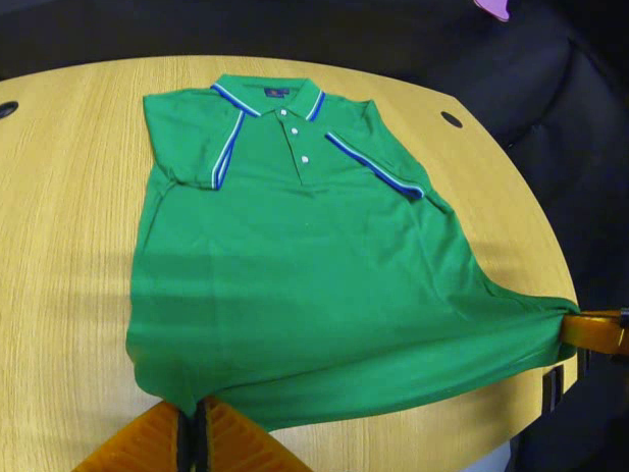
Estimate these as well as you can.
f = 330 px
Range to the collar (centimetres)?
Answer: 44.8
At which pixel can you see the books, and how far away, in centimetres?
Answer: Books not visible
